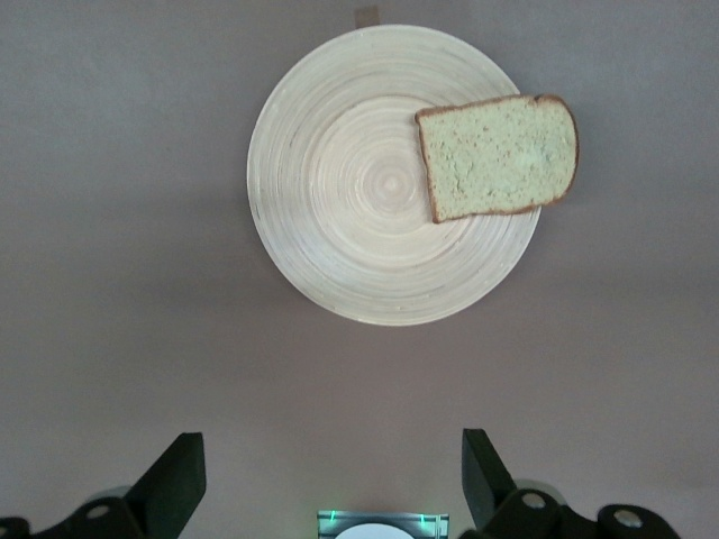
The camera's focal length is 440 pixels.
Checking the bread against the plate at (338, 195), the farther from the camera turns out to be the plate.
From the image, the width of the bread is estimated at 139 millimetres.
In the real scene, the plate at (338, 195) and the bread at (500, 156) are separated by 171 millimetres, point to point.
